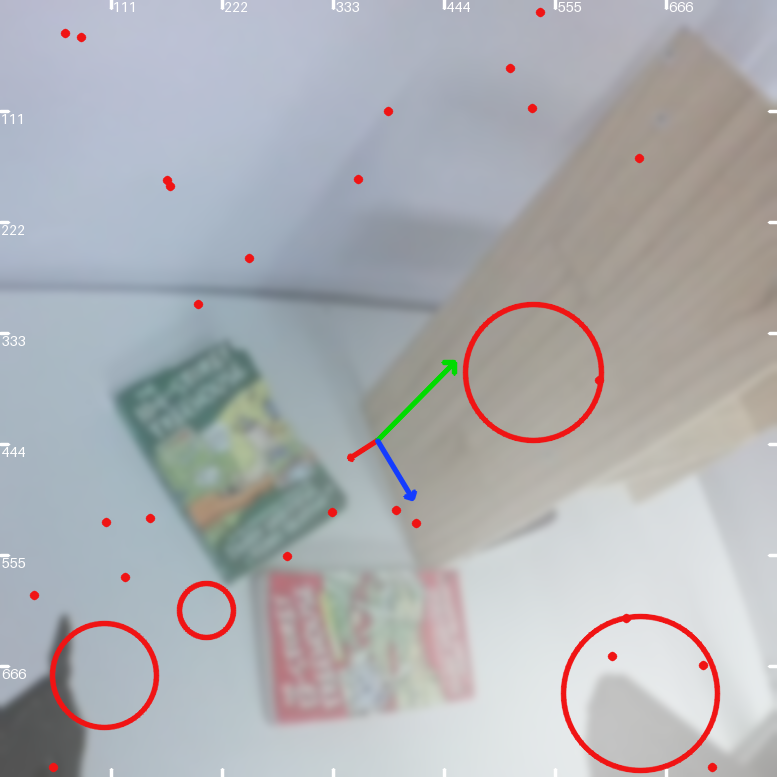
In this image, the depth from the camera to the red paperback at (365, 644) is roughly 50cm.
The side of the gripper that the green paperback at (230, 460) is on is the left.
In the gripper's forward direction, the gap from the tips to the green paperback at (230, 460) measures 39cm.
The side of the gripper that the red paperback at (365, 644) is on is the right.
